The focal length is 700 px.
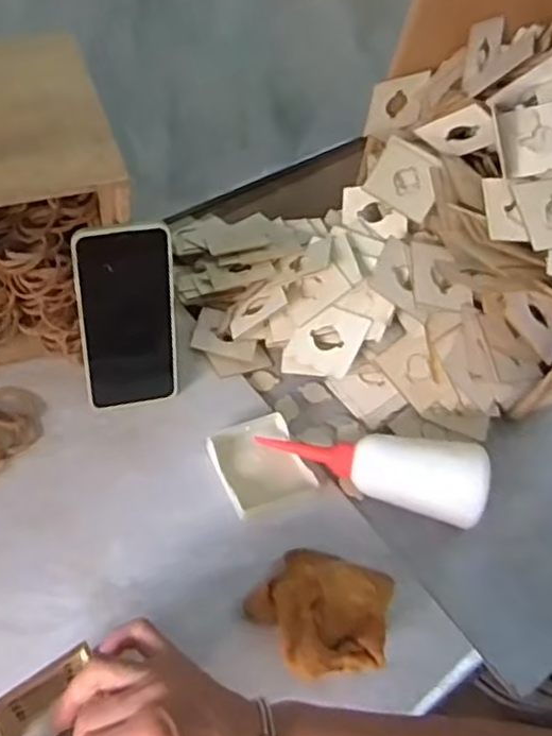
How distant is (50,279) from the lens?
0.598 meters

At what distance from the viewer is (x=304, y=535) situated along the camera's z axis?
58.6cm

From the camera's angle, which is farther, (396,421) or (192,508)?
(396,421)

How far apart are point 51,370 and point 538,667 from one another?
1.480 ft

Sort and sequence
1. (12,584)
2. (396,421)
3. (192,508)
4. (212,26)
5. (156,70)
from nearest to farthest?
(12,584)
(192,508)
(396,421)
(156,70)
(212,26)

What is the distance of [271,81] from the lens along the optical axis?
0.972 metres

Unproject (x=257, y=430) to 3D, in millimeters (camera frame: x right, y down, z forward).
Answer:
(-20, 52, 619)

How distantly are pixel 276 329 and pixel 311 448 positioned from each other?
0.398 feet

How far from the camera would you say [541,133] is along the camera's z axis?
0.613 metres

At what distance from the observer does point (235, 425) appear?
2.028 ft

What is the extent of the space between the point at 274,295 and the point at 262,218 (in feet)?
0.573

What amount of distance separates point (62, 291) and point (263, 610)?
31.3 cm

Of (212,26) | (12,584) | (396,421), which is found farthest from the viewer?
(212,26)

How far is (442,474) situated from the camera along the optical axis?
576 mm

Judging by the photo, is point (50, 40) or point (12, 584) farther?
point (50, 40)

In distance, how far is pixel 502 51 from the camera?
2.288ft

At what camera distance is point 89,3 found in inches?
40.11

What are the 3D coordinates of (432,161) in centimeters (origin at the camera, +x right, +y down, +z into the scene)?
(13.9, -19.1, 65.6)

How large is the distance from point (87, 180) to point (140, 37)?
0.611m

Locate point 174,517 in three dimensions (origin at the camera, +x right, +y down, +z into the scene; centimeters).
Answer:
(-8.6, 12.0, 57.7)

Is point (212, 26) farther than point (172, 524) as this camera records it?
Yes

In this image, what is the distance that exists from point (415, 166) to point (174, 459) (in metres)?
0.344

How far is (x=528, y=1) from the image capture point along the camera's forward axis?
0.676m
